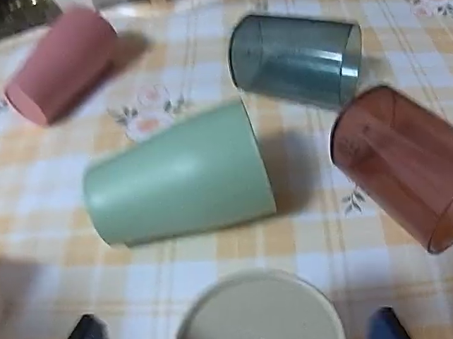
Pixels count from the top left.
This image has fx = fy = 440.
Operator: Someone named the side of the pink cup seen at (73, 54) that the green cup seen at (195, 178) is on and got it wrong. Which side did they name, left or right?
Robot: left
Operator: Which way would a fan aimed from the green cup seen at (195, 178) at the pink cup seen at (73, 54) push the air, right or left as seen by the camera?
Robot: left
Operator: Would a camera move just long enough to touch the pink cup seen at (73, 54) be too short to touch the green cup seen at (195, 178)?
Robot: no
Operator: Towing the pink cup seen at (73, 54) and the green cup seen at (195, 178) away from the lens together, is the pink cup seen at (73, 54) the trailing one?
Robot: no
